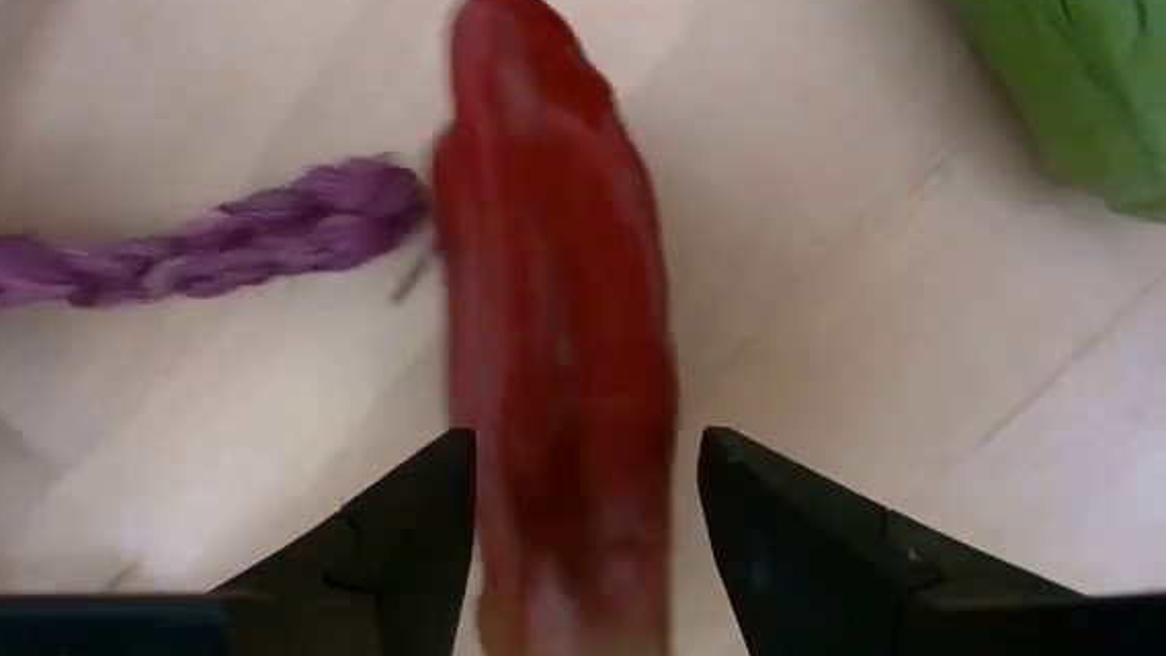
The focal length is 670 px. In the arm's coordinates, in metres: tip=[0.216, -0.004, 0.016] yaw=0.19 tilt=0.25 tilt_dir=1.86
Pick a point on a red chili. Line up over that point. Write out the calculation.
Red chili: at (548, 228)
Where the gripper would land: (581, 464)
Offset right in the image ≈ -0.006 m
Offset up in the image ≈ 0.038 m
Image right, in the arm's axes = (cos(yaw), sin(yaw)) = (cos(0.19), sin(0.19)) = (0.982, 0.189)
Image up, in the arm's axes = (-sin(yaw), cos(yaw)) = (-0.189, 0.982)
Move = offset right × image right + offset up × image up = -0.006 × (0.982, 0.189) + 0.038 × (-0.189, 0.982) = (-0.013, 0.036) m
Target = tip + move = (0.216, -0.004) + (-0.013, 0.036) = (0.203, 0.032) m
Distance to move = √((-0.013)² + 0.036²) = 0.038 m
Already lined up (within 0.02 m)? 0.038 ≥ 0.02, so no
